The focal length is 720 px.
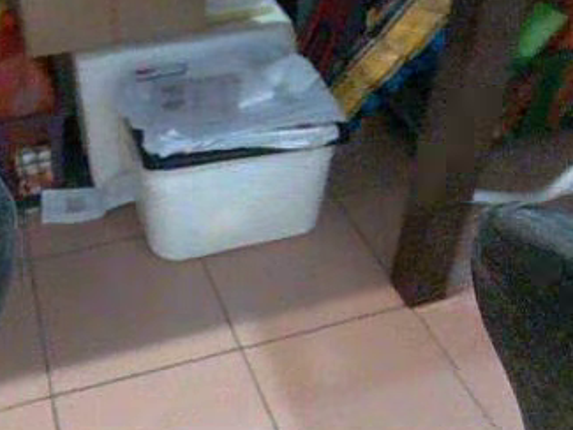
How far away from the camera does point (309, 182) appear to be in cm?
114.8

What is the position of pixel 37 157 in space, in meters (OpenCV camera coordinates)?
(-0.434, -0.101, 1.206)

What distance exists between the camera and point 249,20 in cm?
121.9

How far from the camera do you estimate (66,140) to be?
124.4 centimetres

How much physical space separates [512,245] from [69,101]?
118.2cm

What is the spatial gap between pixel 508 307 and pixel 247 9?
1.200 m

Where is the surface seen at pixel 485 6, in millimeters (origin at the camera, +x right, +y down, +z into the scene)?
(219, -233, 810)

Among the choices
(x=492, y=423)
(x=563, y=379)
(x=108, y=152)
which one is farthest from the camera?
(x=108, y=152)

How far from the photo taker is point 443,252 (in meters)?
1.088

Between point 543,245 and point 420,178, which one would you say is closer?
point 543,245

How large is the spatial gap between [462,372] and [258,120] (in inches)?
18.18

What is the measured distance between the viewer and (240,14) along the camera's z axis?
4.019ft

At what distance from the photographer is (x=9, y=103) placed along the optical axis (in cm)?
113.5

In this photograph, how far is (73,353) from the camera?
40.46 inches

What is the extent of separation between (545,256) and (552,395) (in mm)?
16

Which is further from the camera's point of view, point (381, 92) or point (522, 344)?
point (381, 92)

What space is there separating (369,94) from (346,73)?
5.3 centimetres

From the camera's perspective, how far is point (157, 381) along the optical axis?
39.60 inches

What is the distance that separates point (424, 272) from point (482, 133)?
248mm

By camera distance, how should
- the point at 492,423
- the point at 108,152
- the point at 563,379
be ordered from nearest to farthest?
the point at 563,379, the point at 492,423, the point at 108,152

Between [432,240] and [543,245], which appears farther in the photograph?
[432,240]

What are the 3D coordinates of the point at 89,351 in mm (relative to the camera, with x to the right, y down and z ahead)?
(-289, 199, 1033)

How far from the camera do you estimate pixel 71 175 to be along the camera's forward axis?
1274 millimetres
